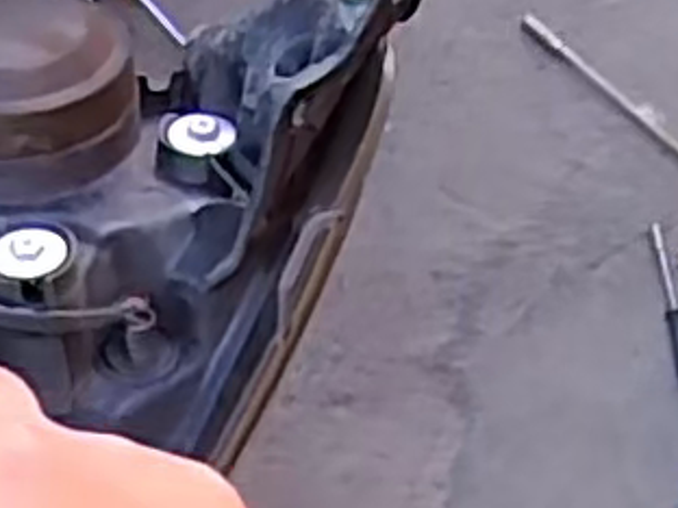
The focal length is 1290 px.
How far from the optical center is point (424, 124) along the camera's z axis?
131.3cm

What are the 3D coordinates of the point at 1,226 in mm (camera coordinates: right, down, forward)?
(-107, -8, 399)

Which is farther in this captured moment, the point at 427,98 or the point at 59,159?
the point at 427,98

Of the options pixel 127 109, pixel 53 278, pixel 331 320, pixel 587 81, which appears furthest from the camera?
pixel 587 81

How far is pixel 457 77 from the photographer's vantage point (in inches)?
52.51

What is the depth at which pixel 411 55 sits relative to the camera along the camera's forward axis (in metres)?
1.308

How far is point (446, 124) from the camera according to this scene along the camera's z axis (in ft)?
4.346

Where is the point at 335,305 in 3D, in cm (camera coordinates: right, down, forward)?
(-0.4, 4.9, 124.1)

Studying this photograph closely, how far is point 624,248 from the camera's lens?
1.329 meters

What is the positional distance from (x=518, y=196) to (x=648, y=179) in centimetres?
13.6

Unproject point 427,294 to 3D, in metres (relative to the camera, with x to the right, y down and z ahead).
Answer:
(0.084, 0.038, 1.260)

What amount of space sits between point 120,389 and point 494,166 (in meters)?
0.961

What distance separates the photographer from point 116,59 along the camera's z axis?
41.3 cm

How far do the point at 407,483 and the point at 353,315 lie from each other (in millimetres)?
170

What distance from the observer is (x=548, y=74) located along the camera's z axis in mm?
1363

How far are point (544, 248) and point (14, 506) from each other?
1125mm

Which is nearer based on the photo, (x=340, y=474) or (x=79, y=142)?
(x=79, y=142)

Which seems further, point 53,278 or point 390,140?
point 390,140

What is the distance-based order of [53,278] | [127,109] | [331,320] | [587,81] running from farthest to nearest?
[587,81], [331,320], [127,109], [53,278]

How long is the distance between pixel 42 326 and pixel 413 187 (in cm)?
90.5

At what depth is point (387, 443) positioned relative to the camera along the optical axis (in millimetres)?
1272

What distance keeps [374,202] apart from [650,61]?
0.358m

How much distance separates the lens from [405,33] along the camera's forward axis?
4.259 ft
